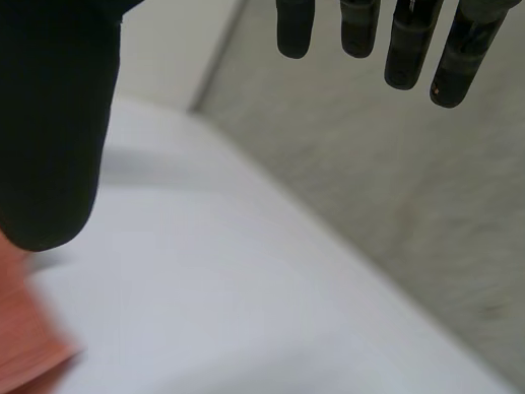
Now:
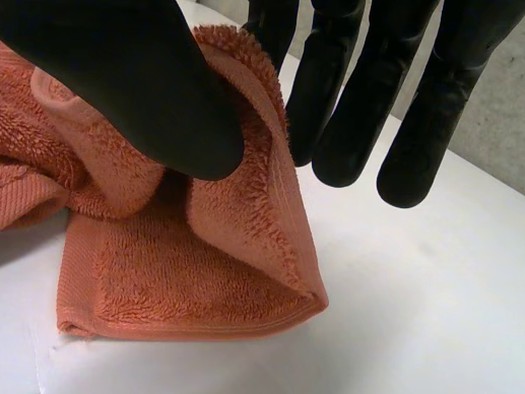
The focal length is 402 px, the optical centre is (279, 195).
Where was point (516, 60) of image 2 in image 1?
[462, 222]
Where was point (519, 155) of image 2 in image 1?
[462, 310]
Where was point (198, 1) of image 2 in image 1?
[195, 108]
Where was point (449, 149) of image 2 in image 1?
[399, 292]
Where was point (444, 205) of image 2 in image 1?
[375, 370]
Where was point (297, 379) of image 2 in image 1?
out of view
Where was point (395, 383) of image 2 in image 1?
out of view
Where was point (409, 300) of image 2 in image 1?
out of view
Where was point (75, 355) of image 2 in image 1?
out of view
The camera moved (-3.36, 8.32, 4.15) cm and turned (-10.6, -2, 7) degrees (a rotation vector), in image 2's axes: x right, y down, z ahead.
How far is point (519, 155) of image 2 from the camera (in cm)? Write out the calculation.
Match in image 1: (462, 310)
Lens distortion: small
Without the rotation = (462, 310) rotated by (10.6, 2, -7) degrees = (482, 211)
Shift in y = 211 − 155 = 56 px
Pixels from centre = 211 − 195 = 16 px
Depth = (focal length × move down − pixels from centre × move ahead) / shift = (402 × 8.32 − 16 × 4.15) / 56 = (3344.64 − 66.4) / 56 = 3278.24 / 56 = 58.5 cm
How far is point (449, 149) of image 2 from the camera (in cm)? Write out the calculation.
Match in image 1: (399, 292)
Lens distortion: small
Without the rotation = (399, 292) rotated by (10.6, 2, -7) degrees = (418, 201)
Shift in y = 201 − 149 = 52 px
Pixels from centre = 201 − 195 = 6 px
Depth = (focal length × move down − pixels from centre × move ahead) / shift = (402 × 8.32 − 6 × 4.15) / 52 = (3344.64 − 24.9) / 52 = 3319.74 / 52 = 63.8 cm
